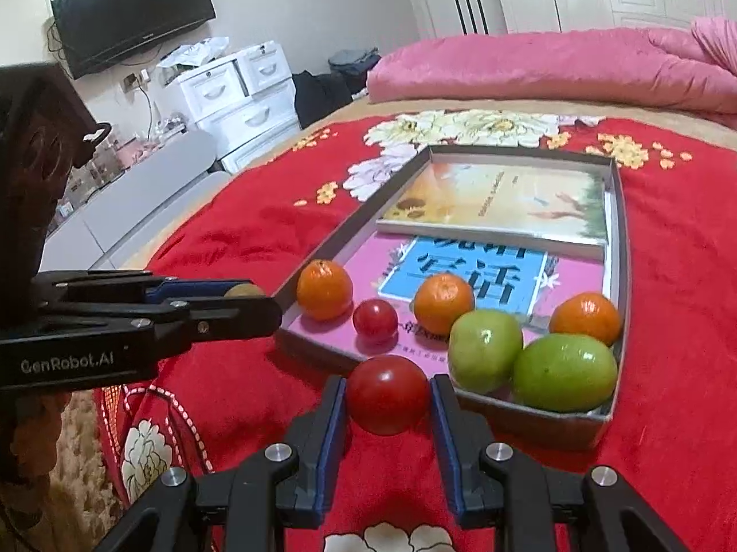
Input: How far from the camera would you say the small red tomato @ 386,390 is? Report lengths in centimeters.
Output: Around 10cm.
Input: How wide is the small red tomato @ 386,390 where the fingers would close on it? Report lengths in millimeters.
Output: 26mm, roughly.
